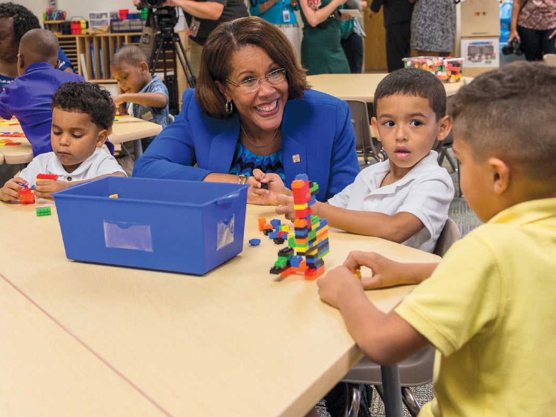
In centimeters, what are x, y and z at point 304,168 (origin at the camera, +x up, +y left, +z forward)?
(11, -8, 186)

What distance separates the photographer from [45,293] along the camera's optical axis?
110cm

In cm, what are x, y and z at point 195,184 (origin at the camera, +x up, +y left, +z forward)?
(5, 17, 130)

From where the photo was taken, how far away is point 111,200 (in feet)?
3.72

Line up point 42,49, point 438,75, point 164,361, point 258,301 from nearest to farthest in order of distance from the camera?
point 164,361 < point 258,301 < point 42,49 < point 438,75

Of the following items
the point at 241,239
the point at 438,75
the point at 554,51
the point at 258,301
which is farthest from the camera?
the point at 554,51

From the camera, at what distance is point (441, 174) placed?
147 centimetres

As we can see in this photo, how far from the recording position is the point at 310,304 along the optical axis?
103 cm

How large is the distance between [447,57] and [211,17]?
2.04 metres

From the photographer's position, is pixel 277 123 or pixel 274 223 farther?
pixel 277 123

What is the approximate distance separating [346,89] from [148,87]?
117cm

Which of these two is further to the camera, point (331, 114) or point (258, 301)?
point (331, 114)

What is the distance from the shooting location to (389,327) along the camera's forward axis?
86 centimetres

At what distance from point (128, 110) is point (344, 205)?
2.30 metres

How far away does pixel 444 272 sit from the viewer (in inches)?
32.5

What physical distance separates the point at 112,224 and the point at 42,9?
7045 millimetres

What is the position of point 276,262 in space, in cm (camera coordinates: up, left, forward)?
(-10, 0, 115)

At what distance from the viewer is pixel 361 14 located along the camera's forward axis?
15.9 feet

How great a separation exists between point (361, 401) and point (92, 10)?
6800 mm

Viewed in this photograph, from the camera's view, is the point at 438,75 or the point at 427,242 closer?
the point at 427,242

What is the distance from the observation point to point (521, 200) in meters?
0.88

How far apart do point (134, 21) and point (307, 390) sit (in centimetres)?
680

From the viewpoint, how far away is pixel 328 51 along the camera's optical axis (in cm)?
471
